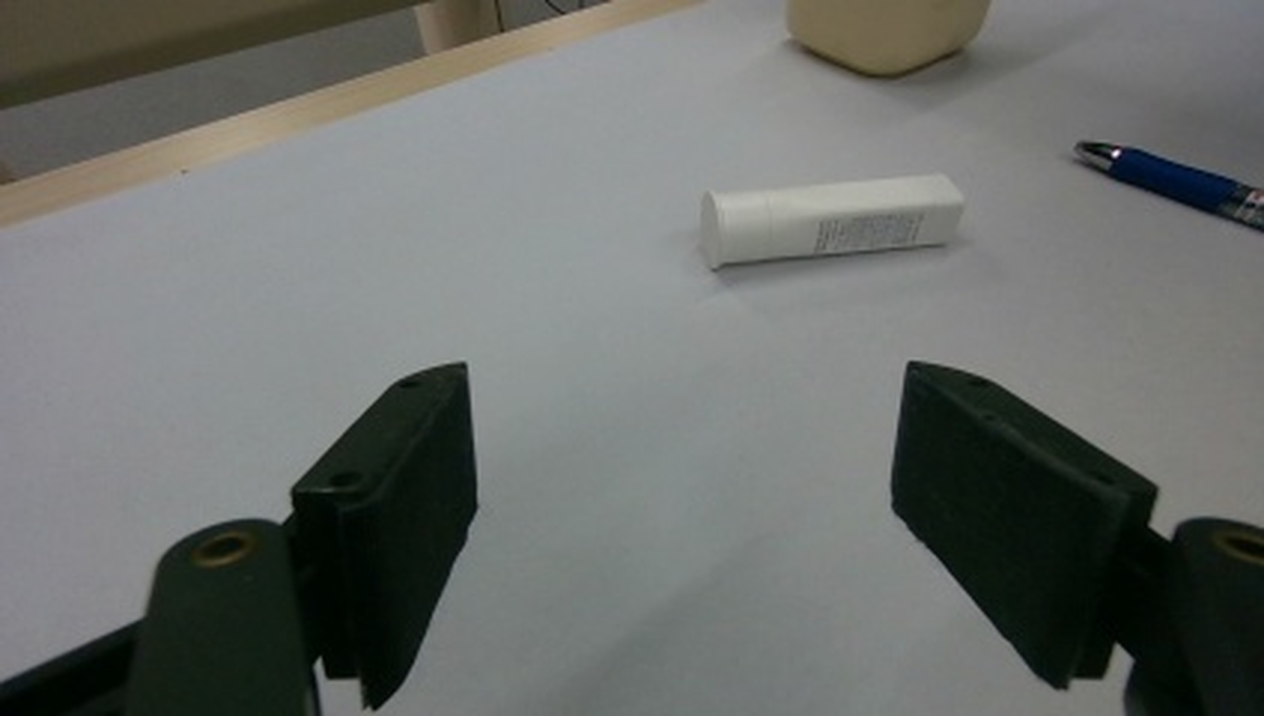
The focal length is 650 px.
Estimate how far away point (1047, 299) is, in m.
0.218
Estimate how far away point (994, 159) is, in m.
0.278
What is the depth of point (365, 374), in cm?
20.7
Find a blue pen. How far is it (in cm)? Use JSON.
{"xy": [1143, 171], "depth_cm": 25.3}
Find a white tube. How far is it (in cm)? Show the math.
Pixel: (830, 219)
Endpoints: (705, 230), (961, 210)
Size in the image = sqrt((961 - 705)^2 + (230 - 210)^2) = 257 px
Actual size: about 9.0 cm
Distance from the camera = focal length * actual size / size in the image = 650 * 9.0 / 257 = 22.8 cm
